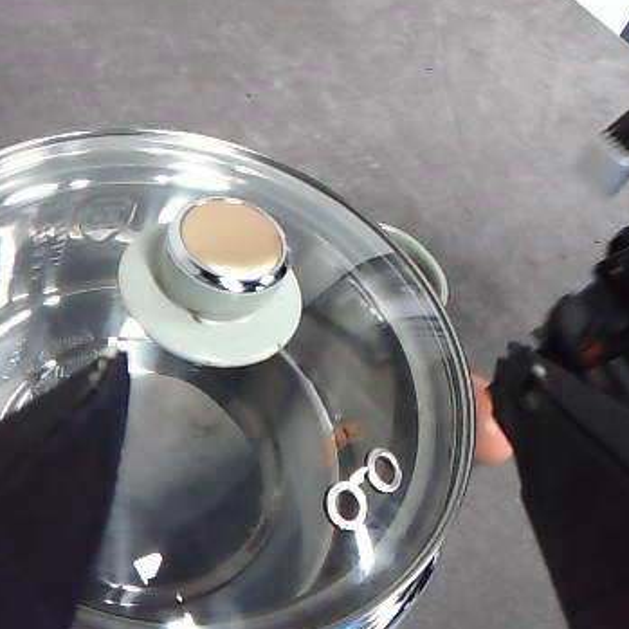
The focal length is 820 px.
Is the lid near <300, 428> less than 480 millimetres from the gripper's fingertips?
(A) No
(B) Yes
(B)
